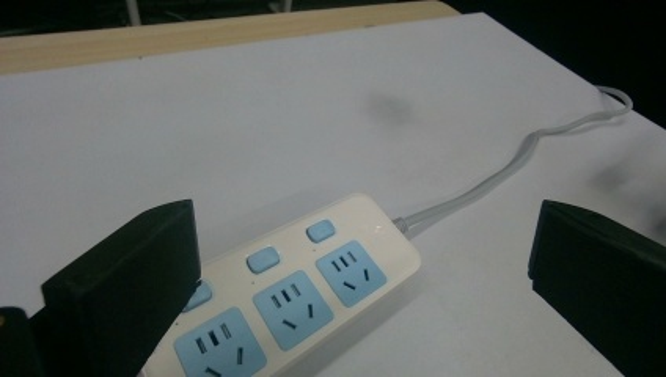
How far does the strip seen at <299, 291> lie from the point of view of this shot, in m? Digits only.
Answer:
0.193
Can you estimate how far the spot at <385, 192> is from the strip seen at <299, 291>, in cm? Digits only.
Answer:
13.3
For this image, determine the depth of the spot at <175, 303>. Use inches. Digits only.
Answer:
3.0
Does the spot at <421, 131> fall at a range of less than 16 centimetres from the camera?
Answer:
no
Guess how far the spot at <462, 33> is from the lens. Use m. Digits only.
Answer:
0.537
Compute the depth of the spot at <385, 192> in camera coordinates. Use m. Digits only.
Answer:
0.296
